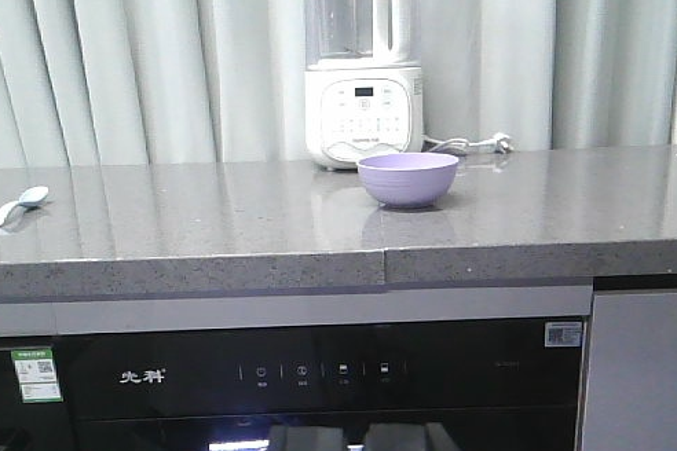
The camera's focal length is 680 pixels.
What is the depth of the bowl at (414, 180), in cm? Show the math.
True span ~ 11.8 cm
Opposite edges: (361, 180), (453, 180)
Span in pixels = 453 - 361 = 92 px
Depth = focal length * true span / span in pixels = 680 * 11.8 / 92 = 87.2 cm
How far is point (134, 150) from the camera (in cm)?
133.2
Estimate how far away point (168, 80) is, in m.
1.292
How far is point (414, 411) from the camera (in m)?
0.801
